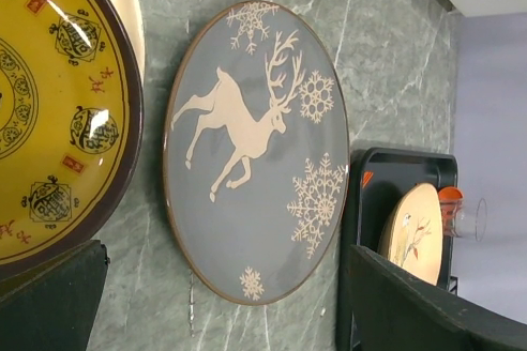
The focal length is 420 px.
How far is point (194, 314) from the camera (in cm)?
28.8
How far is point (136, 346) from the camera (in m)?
0.254
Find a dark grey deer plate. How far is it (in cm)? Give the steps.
Position in the image: (257, 138)
Edges: (256, 1), (256, 303)
Size in pixels = 303 - 1 = 302 px
Actual size ≈ 20.7 cm
Depth = focal length * actual size / size in pixels = 420 * 20.7 / 302 = 28.8 cm
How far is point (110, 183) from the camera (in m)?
0.208
